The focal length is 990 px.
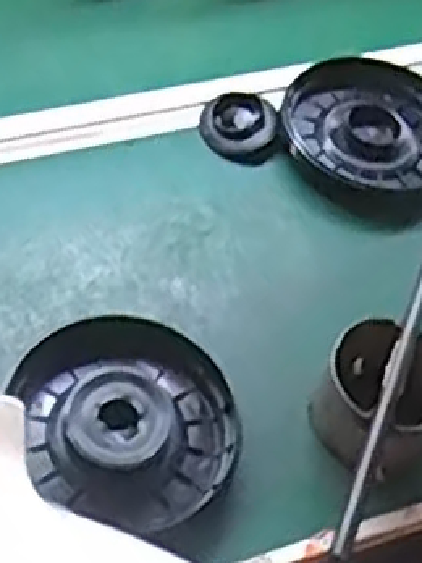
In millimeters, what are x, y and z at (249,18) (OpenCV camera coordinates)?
(35, -232, 861)

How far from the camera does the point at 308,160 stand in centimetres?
74.1

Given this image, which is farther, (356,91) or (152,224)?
(356,91)

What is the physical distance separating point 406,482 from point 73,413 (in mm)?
202

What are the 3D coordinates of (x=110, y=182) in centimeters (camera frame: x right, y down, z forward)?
(-7.1, -7.0, 69.9)

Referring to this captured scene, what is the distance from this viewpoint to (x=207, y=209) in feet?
2.325

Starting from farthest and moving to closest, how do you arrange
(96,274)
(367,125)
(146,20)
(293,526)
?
(146,20) → (367,125) → (96,274) → (293,526)

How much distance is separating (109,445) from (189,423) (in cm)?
5.7

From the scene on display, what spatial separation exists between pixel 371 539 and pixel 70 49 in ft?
1.487

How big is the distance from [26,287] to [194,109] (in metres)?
0.201

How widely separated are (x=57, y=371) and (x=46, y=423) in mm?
33

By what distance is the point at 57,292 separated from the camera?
649 mm

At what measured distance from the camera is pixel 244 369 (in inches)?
25.62

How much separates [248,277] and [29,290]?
0.150 metres

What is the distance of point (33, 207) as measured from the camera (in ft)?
2.212

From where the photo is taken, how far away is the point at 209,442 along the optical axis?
60.8cm

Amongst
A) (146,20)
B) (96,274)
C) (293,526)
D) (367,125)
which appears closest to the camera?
(293,526)

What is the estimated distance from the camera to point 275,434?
2.064 ft

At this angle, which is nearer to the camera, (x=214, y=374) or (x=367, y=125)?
(x=214, y=374)

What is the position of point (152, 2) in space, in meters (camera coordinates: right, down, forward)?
(-0.050, -0.243, 0.843)

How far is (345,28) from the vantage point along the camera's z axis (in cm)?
88.8

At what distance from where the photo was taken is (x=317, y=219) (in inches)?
28.35

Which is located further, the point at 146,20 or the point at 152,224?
the point at 146,20
